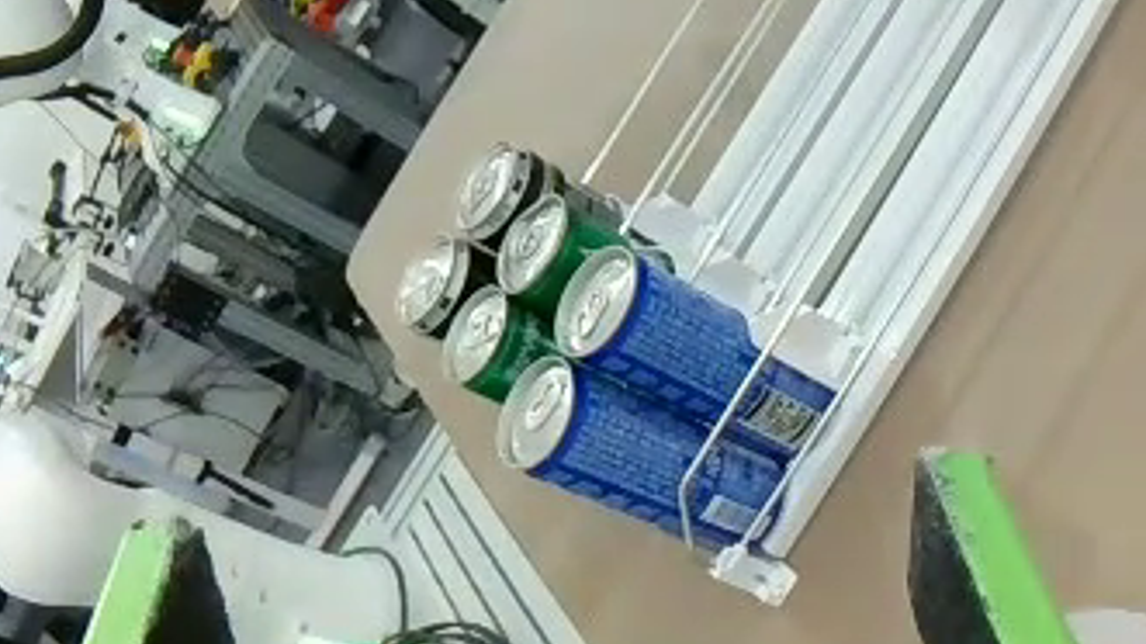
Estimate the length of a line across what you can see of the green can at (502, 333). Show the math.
True span ≈ 4.8 cm
Edges: (455, 375), (528, 311)
Span in the image = √((528 − 455)² + (375 − 311)²) = 97 px
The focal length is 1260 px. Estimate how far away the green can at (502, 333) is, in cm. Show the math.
Depth = focal length × true span / span in the image = 1260 × 4.8 / 97 = 62.4 cm
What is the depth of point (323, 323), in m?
3.101
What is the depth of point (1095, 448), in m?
0.474
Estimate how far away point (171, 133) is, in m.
2.689
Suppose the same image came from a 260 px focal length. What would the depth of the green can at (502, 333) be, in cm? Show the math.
Depth = focal length × true span / span in the image = 260 × 4.8 / 97 = 12.9 cm
